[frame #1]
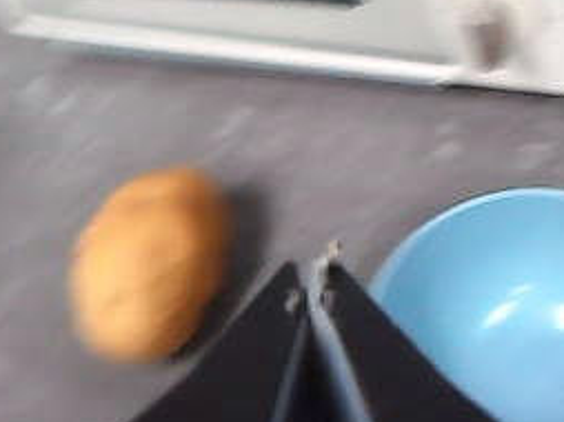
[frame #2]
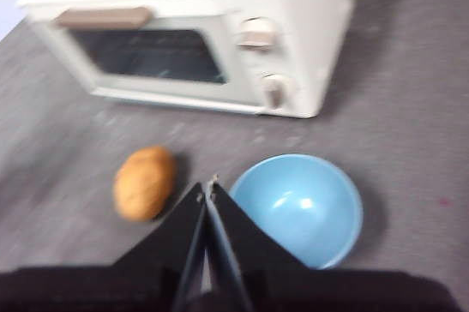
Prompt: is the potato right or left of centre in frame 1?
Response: Left.

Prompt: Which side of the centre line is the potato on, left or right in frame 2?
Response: Left.

